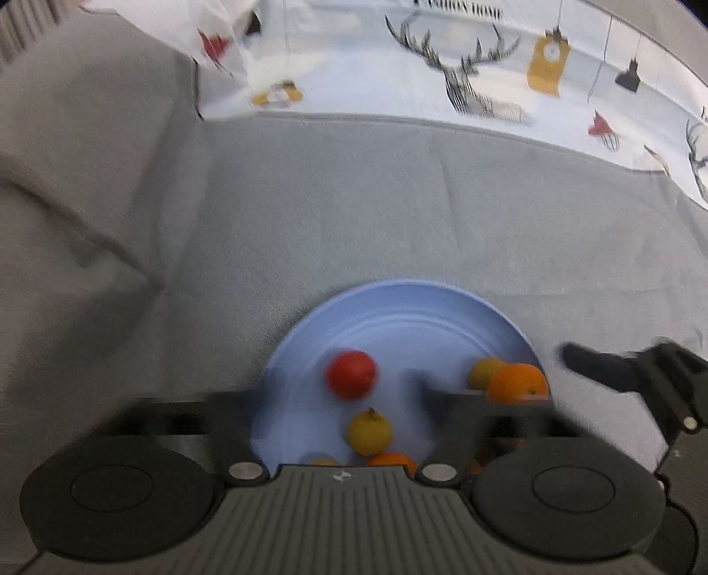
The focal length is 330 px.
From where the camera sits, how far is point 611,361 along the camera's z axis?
0.466 ft

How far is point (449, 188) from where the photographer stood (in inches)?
11.03

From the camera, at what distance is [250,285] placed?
0.763 feet

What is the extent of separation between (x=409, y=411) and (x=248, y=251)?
16.4 cm

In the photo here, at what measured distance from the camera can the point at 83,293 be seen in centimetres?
13.7

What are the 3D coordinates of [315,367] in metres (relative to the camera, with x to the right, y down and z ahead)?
(-0.018, 0.044, 0.197)

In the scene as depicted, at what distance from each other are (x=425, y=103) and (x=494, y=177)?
12.8 cm

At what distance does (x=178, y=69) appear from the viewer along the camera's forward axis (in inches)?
7.92

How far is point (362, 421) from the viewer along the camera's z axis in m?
0.177

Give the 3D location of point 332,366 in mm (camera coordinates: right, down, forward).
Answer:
(-8, 42, 190)

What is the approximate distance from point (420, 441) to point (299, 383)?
83mm

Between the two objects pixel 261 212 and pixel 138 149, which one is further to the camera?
pixel 261 212

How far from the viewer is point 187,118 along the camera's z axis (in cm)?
24.9

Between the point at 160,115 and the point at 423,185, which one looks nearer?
the point at 160,115

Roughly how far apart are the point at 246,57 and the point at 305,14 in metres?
0.098

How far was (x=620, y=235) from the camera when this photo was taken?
0.274m

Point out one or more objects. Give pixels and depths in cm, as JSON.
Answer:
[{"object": "red tomato", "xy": [351, 375], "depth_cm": 18.4}, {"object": "blue plate", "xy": [398, 305], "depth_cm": 21.2}]

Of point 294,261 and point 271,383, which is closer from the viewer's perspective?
point 271,383
